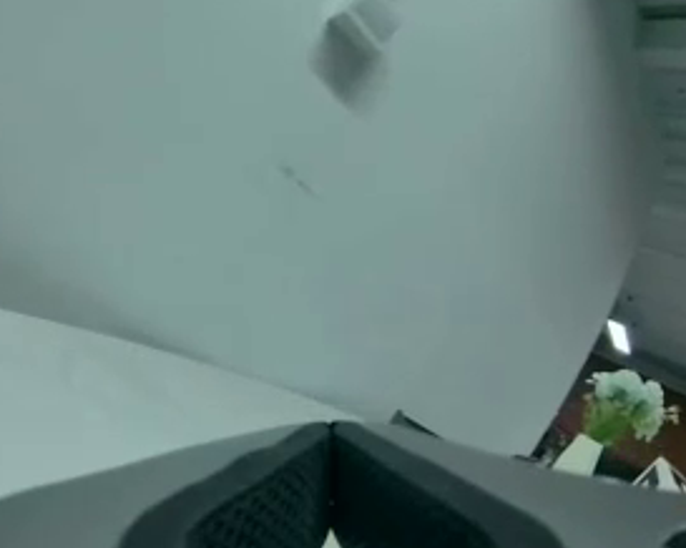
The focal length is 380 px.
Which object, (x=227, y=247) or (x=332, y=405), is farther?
(x=332, y=405)

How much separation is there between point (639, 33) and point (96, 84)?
184.5 centimetres

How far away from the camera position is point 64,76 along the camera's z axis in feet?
1.10

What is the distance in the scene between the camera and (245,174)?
1.650 ft

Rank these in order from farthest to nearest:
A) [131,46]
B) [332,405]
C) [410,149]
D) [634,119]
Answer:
[634,119], [332,405], [410,149], [131,46]

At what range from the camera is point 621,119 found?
3.950 ft

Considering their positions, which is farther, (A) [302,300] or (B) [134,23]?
(A) [302,300]

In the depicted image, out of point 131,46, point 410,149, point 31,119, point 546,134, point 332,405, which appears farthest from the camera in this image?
point 546,134

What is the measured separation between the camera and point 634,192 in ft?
4.96

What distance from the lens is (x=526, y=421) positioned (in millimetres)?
1531

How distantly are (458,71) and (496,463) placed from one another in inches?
29.29

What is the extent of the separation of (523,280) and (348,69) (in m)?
0.82

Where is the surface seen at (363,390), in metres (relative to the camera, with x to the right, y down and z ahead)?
(0.044, 0.252, 0.803)

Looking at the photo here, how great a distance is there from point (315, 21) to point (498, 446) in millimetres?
1588

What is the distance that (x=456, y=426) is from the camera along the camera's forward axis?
112.4 cm

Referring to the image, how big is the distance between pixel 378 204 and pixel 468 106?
11.51 inches

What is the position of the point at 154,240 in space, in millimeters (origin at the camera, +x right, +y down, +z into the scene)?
(-247, -42, 461)

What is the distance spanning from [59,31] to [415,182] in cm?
59.9

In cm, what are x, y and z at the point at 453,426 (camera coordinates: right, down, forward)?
(34.0, 47.1, 111.8)

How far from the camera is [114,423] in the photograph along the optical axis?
11.95 inches

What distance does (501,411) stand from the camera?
1305mm

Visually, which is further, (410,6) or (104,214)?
(410,6)

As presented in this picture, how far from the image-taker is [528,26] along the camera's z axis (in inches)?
29.01
